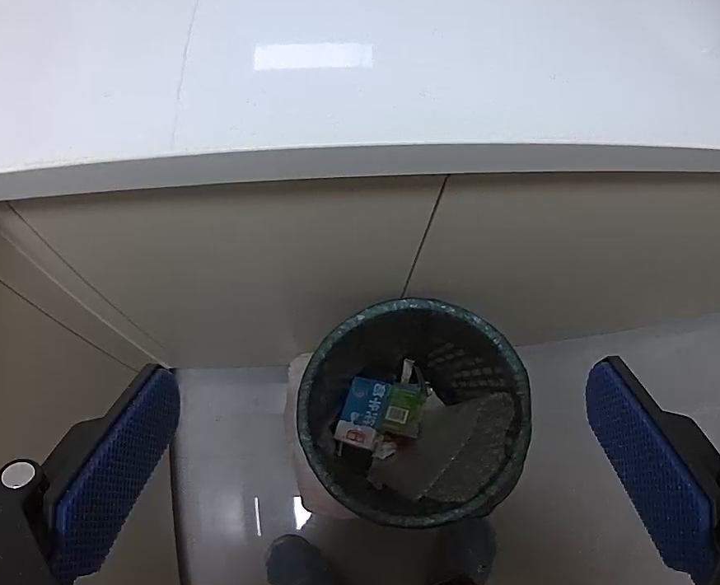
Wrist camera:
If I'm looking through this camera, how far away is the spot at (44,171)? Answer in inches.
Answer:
Approx. 12.4 inches
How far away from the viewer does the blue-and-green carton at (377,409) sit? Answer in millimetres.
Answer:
Approx. 739 millimetres
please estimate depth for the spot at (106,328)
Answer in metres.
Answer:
Approx. 0.695 metres
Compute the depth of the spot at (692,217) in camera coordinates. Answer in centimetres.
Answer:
Approx. 52.1 centimetres
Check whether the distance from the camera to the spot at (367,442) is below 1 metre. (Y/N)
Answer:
Y
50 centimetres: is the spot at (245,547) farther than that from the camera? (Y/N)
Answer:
Y
